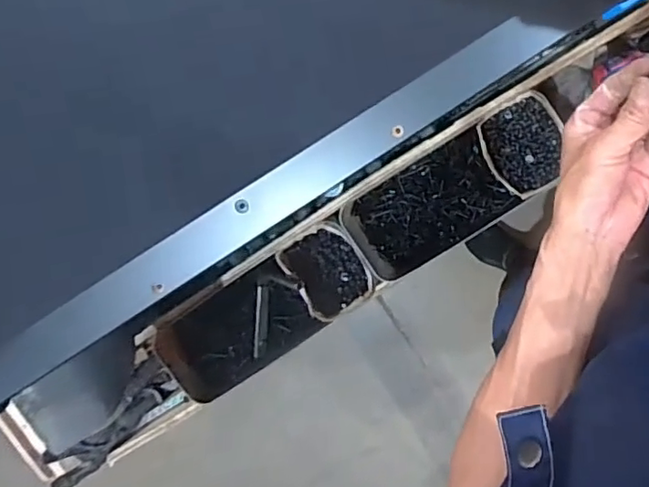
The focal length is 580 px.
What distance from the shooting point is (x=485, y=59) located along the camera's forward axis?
45.8 centimetres

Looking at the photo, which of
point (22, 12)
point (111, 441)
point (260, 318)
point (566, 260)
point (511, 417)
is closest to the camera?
point (511, 417)

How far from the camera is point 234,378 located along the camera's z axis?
90.9cm

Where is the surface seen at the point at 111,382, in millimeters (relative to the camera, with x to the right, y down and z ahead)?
(-206, 135, 679)

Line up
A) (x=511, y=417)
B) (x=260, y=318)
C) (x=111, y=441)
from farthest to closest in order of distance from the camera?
(x=111, y=441), (x=260, y=318), (x=511, y=417)

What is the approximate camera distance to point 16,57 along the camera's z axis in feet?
2.09

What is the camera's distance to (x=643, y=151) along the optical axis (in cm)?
39.7

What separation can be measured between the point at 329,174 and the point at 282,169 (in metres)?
0.04

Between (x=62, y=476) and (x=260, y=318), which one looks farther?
(x=62, y=476)

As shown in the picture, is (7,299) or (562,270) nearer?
(562,270)

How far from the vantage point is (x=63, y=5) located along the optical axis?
69.1cm

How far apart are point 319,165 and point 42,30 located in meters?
0.36

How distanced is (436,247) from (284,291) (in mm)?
225

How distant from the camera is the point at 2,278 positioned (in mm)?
635

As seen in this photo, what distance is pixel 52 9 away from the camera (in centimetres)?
67.7

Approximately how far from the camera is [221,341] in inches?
35.20

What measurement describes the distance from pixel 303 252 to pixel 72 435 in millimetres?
320

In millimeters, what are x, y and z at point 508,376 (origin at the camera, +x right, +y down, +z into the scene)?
(140, 99, 430)

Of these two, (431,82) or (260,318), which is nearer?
(431,82)

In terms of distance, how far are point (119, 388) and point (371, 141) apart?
0.40 metres

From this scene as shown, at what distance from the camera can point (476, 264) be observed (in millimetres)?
1356

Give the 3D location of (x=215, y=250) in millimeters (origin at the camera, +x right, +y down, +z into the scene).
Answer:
(-90, 3, 550)

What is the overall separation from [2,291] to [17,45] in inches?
9.48
